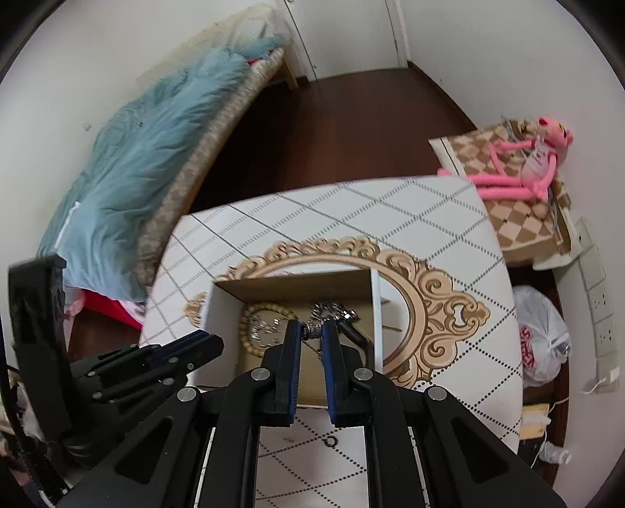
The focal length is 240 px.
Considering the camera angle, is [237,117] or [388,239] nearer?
[388,239]

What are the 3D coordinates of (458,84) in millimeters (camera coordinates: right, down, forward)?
(797, -978, 833)

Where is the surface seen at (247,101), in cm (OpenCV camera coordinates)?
(-29.5, -77.3, 91.2)

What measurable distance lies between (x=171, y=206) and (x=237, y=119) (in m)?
0.566

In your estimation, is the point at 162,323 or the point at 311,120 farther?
the point at 311,120

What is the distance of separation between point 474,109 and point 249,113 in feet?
5.631

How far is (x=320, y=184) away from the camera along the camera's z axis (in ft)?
3.457

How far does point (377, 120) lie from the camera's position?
1.185 meters

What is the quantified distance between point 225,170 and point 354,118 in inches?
33.73

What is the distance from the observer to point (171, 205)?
1.844 ft

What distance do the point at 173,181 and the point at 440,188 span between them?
647mm

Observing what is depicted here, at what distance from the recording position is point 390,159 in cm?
101.0

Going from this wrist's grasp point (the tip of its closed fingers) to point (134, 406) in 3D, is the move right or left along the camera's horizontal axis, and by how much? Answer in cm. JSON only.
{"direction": "left", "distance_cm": 9.9}

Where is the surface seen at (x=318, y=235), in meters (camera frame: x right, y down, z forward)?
(0.010, -0.041, 0.331)

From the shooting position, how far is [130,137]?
110.6cm

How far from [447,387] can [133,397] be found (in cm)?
26.6

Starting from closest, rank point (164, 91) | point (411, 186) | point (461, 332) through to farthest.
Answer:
point (461, 332)
point (411, 186)
point (164, 91)

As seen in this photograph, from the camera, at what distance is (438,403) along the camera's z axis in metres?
0.058

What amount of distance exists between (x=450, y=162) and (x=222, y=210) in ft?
2.139

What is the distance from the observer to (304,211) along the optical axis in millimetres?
360

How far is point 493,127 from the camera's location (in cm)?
53.4

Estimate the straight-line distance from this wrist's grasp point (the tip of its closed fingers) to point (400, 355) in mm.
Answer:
148

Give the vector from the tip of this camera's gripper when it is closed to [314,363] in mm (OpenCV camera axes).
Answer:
(3, 71, 122)

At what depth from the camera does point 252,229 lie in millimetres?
377

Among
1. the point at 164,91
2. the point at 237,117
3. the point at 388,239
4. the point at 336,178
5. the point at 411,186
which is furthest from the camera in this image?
the point at 164,91

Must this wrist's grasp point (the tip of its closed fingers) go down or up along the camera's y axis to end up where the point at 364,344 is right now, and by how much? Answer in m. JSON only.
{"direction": "down", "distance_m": 0.039}

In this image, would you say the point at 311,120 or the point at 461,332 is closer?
the point at 461,332
